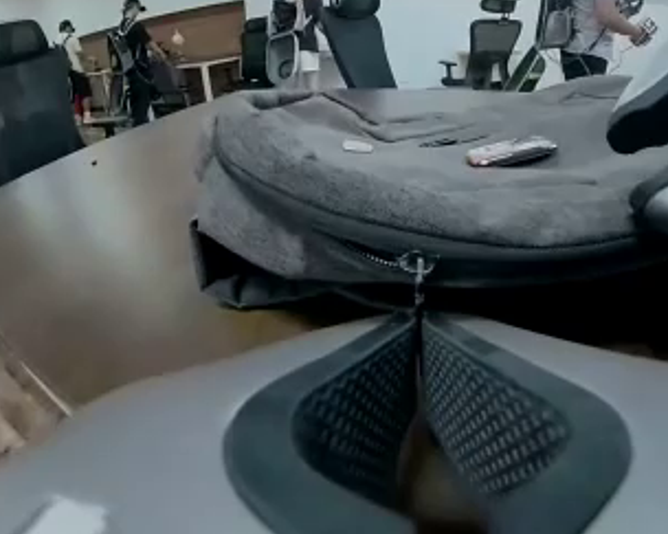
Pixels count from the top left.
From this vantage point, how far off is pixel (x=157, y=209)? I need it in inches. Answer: 12.4
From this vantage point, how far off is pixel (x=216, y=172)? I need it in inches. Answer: 6.1
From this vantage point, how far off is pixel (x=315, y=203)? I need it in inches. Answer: 5.0
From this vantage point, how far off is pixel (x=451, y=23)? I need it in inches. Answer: 99.0
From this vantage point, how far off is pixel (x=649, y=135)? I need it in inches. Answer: 3.2
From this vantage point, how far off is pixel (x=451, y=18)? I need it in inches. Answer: 98.0
